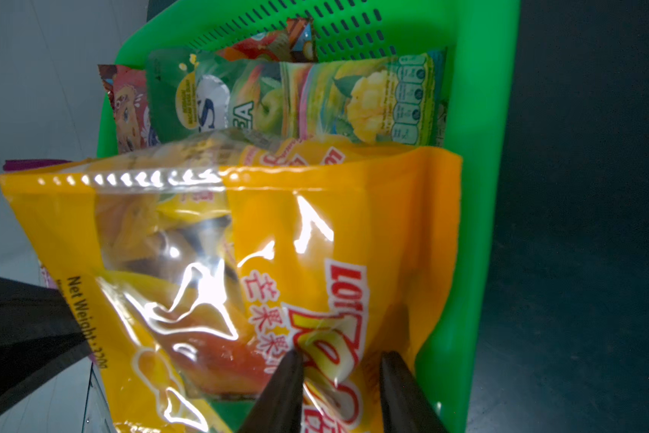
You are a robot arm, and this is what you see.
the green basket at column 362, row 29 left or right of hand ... right
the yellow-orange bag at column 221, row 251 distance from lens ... 87 mm
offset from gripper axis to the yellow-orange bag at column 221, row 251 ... left: 42 mm, up: 41 mm
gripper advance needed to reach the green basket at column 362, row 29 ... 128 mm
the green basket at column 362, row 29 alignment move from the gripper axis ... right: 14 mm, up: 118 mm
